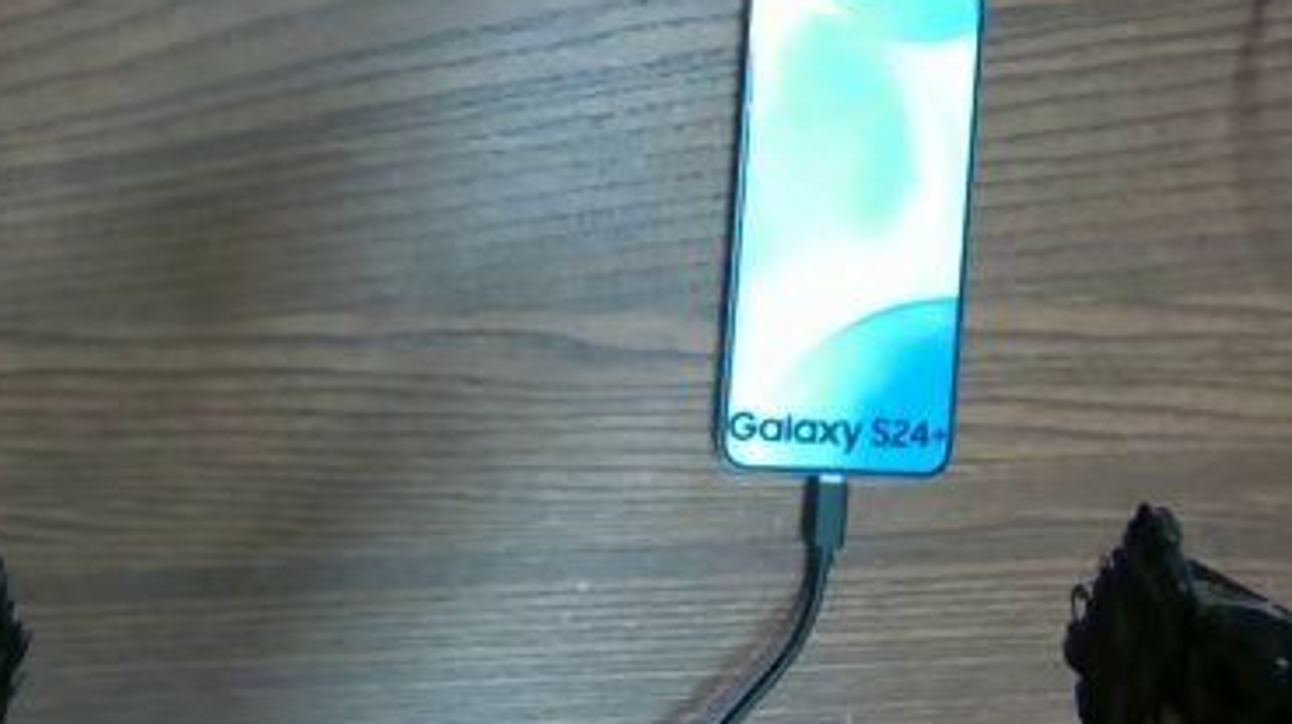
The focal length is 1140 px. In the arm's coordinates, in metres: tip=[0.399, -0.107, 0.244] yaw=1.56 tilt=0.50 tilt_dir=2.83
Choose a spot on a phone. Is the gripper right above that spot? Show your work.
Phone: pixel (859, 96)
Where the gripper would land: (436, 322)
Offset right in the picture ~ 0.128 m
Offset up in the picture ~ 0.069 m
Picture right, in the arm's axes = (cos(yaw), sin(yaw)) = (cos(1.56), sin(1.56)) = (0.011, 1.000)
Picture up, in the arm's axes = (-sin(yaw), cos(yaw)) = (-1.000, 0.011)
Move = offset right * picture right + offset up * picture up = 0.128 * (0.011, 1.000) + 0.069 * (-1.000, 0.011) = (-0.068, 0.129) m
Target = tip + move = (0.399, -0.107) + (-0.068, 0.129) = (0.331, 0.022) m
Distance to move = sqrt((-0.068)**2 + 0.129**2) = 0.146 m
Lined up (within 0.02 m)? 0.146 >= 0.02, so no
